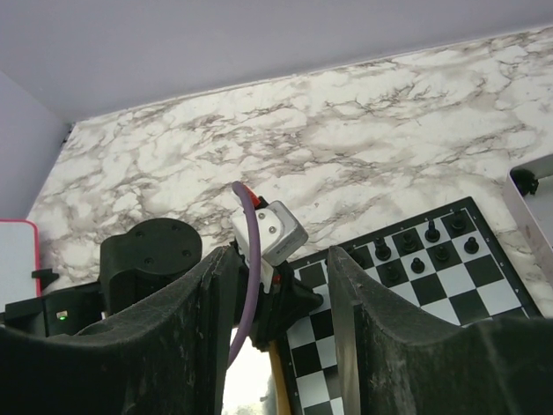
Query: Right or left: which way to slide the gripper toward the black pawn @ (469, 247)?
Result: right
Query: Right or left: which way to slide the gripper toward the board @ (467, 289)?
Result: right
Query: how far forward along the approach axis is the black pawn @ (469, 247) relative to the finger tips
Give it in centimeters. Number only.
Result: 16.1
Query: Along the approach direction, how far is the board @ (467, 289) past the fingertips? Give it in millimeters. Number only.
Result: 117
